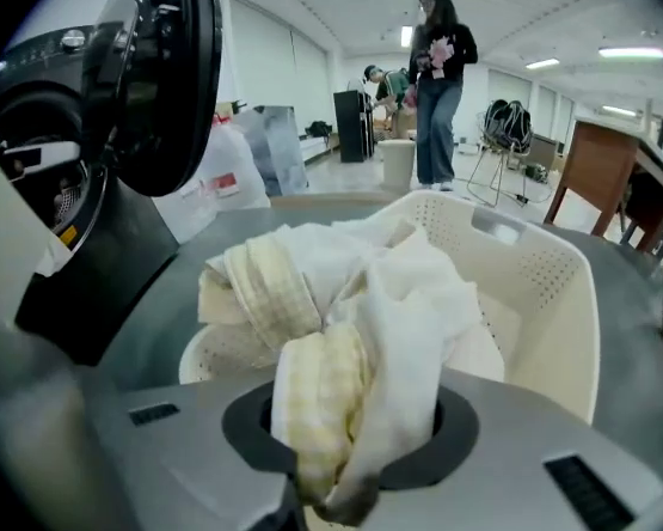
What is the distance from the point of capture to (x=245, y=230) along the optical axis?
57.2cm

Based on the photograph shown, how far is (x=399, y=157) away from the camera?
1.350 meters

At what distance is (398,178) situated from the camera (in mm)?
1511

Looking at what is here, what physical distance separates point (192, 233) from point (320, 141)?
3.644 m

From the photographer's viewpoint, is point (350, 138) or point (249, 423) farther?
point (350, 138)

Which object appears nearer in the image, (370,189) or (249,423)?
(249,423)

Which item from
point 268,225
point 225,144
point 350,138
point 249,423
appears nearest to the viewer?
point 249,423

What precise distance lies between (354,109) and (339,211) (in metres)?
2.577

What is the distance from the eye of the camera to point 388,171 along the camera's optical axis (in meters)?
1.502

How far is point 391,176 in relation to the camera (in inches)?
60.08

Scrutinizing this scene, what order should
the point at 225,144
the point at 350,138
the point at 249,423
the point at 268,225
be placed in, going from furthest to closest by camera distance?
1. the point at 350,138
2. the point at 225,144
3. the point at 268,225
4. the point at 249,423

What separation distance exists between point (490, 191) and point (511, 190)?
416 millimetres

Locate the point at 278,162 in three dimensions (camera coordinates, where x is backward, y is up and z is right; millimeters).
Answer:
(-1365, 845, -445)

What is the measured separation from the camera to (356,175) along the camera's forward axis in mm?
2113

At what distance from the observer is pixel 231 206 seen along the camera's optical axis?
0.789m

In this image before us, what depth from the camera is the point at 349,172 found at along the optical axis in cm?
223.8

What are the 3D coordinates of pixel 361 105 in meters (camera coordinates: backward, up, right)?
(-2.100, 2.313, 0.369)

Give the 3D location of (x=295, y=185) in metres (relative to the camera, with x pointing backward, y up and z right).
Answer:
(-1.657, 0.758, -0.352)

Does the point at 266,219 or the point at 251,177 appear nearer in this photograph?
the point at 266,219

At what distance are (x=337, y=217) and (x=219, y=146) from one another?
2.146 feet

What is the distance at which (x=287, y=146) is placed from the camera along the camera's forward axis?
1.425 m

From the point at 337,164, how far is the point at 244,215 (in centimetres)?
255.0

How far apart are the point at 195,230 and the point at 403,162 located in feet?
5.122
